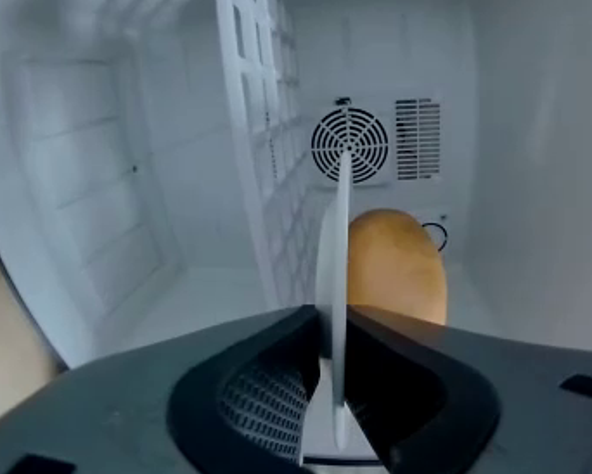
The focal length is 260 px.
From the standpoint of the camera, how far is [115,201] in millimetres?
246

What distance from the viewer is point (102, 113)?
212 mm

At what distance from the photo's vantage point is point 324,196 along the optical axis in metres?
0.27

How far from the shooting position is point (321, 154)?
249mm

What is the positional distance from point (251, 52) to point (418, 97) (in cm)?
18.0

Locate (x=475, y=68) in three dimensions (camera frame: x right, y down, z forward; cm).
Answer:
(17.4, -15.6, 18.3)

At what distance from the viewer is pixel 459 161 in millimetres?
234

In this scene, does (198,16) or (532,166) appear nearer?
(532,166)

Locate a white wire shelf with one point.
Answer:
(253,109)

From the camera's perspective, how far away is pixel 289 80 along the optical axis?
7.11 inches

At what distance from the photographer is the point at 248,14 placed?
0.10 metres

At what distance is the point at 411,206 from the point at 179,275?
30.3 cm

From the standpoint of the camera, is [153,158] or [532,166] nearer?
[532,166]

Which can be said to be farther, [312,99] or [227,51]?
[312,99]

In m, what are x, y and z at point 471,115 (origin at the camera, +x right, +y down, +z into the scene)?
(0.176, -0.116, 0.207)

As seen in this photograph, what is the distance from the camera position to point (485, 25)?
144mm

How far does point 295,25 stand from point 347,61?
2.42 inches

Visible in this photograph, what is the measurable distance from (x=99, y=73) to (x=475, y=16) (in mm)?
373
